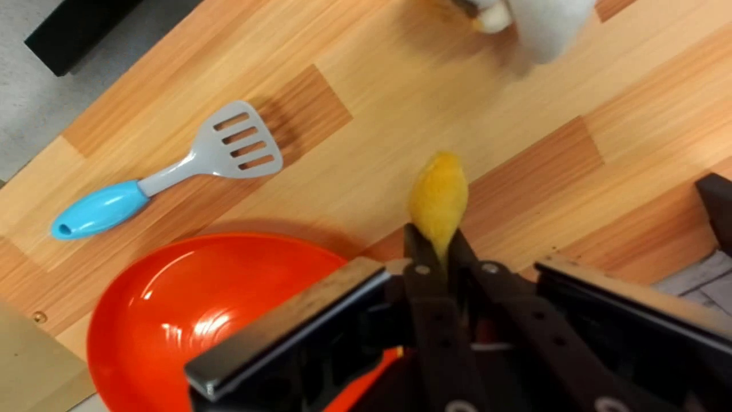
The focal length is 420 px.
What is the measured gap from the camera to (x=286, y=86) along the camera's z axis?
195mm

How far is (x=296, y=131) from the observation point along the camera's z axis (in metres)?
0.20

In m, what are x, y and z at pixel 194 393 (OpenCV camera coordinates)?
(-0.034, 0.037, 0.083)

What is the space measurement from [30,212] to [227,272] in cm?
10.7

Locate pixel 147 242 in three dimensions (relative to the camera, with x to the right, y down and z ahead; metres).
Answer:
(-0.120, 0.019, 0.231)

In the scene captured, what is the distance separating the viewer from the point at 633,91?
19.4 cm

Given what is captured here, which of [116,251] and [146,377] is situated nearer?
[116,251]

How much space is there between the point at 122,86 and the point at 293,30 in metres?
0.09

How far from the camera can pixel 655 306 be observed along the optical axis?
10.6 centimetres

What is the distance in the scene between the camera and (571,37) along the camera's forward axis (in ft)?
0.52

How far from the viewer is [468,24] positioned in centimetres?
18.4

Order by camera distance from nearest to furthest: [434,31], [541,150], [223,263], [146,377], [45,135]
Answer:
[434,31] → [541,150] → [223,263] → [146,377] → [45,135]

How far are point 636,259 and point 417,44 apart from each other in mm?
167

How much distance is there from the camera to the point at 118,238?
0.753ft

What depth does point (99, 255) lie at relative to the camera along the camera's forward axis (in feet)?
0.77

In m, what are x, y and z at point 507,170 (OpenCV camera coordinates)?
(0.071, -0.019, 0.212)

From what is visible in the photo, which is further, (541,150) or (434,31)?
(541,150)

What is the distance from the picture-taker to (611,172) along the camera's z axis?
0.692ft

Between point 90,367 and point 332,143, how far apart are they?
0.617ft

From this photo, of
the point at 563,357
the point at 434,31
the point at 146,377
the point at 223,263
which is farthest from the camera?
the point at 146,377

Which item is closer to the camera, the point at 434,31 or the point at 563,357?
the point at 563,357

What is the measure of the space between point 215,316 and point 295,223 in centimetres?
7.9

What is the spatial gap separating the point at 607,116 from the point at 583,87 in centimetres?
1.9
